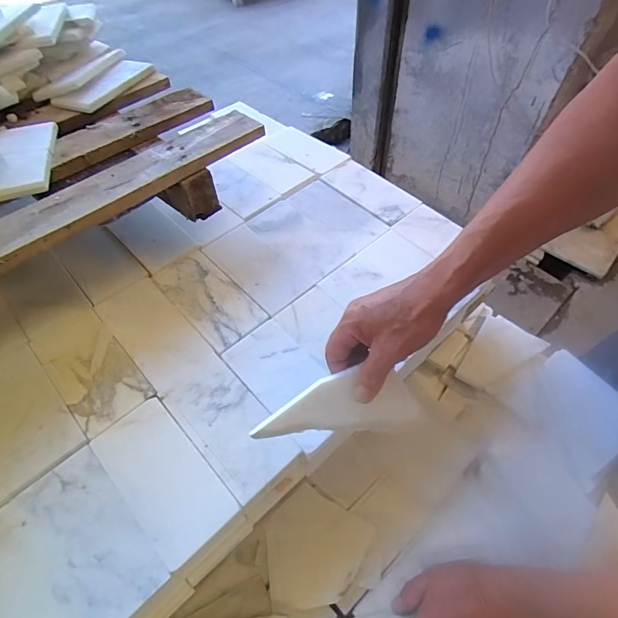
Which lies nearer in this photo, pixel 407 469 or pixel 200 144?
pixel 200 144

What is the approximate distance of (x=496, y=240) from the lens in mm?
326

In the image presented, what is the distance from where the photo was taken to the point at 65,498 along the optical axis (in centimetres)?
36.6

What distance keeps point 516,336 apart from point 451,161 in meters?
1.11

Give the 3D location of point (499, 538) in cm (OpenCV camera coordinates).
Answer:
(22.5, 27.0, 47.0)

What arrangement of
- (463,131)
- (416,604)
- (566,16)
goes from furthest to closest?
(463,131) > (566,16) > (416,604)

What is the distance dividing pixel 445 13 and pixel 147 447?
1501 millimetres

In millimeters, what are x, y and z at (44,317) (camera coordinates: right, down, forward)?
(-323, 11, 487)

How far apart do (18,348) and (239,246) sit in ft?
0.95

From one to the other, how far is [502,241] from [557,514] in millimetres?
372

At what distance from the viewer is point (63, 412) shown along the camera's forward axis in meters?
0.41

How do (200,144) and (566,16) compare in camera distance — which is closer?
(200,144)

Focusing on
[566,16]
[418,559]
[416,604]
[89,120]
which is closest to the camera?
[416,604]

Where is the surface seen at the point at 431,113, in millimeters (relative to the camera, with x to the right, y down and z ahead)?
(460, -733, 1497)

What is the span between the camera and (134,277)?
1.707 ft

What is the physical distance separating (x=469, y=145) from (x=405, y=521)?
1361 mm

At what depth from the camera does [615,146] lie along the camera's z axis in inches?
11.85

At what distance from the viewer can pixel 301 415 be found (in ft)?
1.16

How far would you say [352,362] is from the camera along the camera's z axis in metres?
0.36

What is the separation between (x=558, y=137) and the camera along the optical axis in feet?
1.08

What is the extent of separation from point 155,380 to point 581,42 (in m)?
1.37

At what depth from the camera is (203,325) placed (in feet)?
1.56

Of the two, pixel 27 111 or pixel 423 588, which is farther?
pixel 27 111
